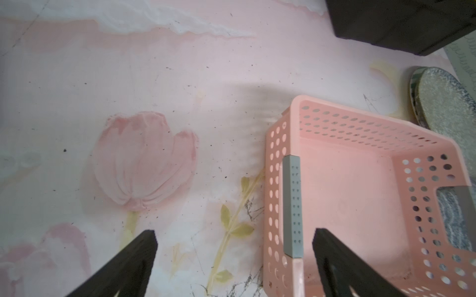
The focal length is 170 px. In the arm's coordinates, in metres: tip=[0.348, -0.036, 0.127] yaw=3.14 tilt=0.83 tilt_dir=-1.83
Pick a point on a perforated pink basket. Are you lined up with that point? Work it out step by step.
Perforated pink basket: at (371, 165)
Going straight down, the gripper lands at: (209, 221)
Offset right in the picture ~ 0.279 m
Offset up in the picture ~ 0.078 m
Picture right, in the arm's axes = (cos(yaw), sin(yaw)) = (cos(3.14), sin(3.14)) = (-1.000, 0.002)
Picture up, in the arm's axes = (-sin(yaw), cos(yaw)) = (-0.002, -1.000)
Move = offset right * picture right + offset up * picture up = 0.279 * (-1.000, 0.002) + 0.078 * (-0.002, -1.000) = (-0.279, -0.077) m
New position = tip + move = (0.348, -0.036) + (-0.279, -0.077) = (0.069, -0.113) m
Distance to move = sqrt((-0.279)**2 + (-0.077)**2) = 0.289 m
Lined up (within 0.02 m)? 0.289 >= 0.02, so no
